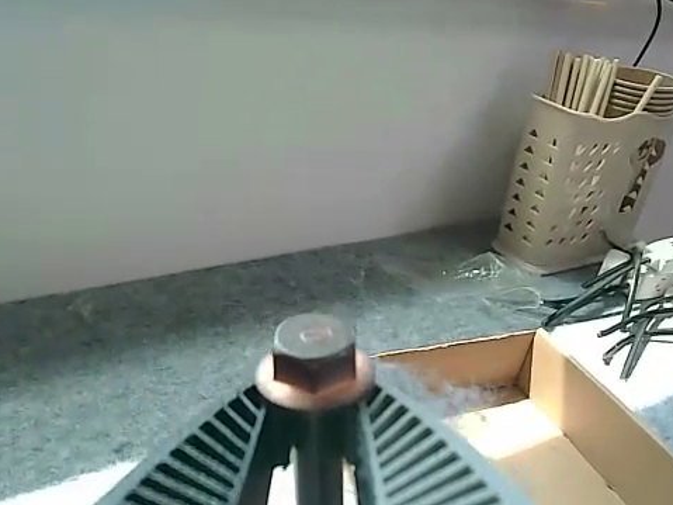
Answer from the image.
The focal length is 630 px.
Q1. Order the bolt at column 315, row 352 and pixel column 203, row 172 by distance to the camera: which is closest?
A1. bolt at column 315, row 352

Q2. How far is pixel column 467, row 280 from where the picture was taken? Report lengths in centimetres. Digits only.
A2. 58.9

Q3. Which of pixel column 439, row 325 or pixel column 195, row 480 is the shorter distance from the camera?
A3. pixel column 195, row 480

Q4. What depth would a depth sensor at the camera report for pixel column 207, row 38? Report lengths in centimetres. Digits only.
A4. 46.1

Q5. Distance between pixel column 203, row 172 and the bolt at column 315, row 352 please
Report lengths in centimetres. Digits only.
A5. 41.4

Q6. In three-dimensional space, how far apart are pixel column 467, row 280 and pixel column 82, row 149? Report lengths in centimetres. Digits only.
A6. 34.5

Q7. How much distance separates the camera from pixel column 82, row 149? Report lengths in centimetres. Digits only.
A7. 45.0

